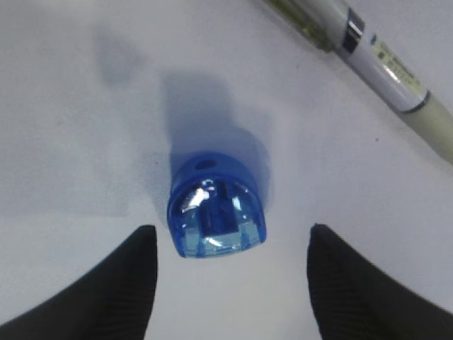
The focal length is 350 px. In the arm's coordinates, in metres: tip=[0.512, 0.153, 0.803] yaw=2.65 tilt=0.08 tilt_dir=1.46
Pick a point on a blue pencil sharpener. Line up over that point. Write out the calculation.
Blue pencil sharpener: pixel (216, 213)
Spot straight below the gripper: (232, 231)
Gap right in the picture ≈ -0.006 m
Gap up in the picture ≈ 0.008 m
Picture right, in the arm's axes = (cos(yaw), sin(yaw)) = (cos(2.65), sin(2.65)) = (-0.882, 0.472)
Picture up, in the arm's axes = (-sin(yaw), cos(yaw)) = (-0.472, -0.882)
Move = gap right * picture right + gap up * picture up = -0.006 * (-0.882, 0.472) + 0.008 * (-0.472, -0.882) = (0.002, -0.010) m
Goal = tip + move = (0.512, 0.153) + (0.002, -0.010) = (0.514, 0.143) m
Distance to move = sqrt(0.002^2 + (-0.010)^2) = 0.010 m
Lined up before the move (within 0.02 m)? 0.010 < 0.02, so yes
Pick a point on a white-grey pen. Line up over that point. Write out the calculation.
White-grey pen: pixel (386, 68)
Spot straight below the gripper: (232, 231)
Gap right in the picture ≈ 0.050 m
Gap up in the picture ≈ 0.059 m
Picture right, in the arm's axes = (cos(yaw), sin(yaw)) = (cos(2.65), sin(2.65)) = (-0.882, 0.472)
Picture up, in the arm's axes = (-sin(yaw), cos(yaw)) = (-0.472, -0.882)
Move = gap right * picture right + gap up * picture up = 0.050 * (-0.882, 0.472) + 0.059 * (-0.472, -0.882) = (-0.072, -0.028) m
Goal = tip + move = (0.512, 0.153) + (-0.072, -0.028) = (0.440, 0.125) m
Distance to move = sqrt((-0.072)^2 + (-0.028)^2) = 0.077 m
Lined up before the move (within 0.02 m)? 0.077 >= 0.02, so no
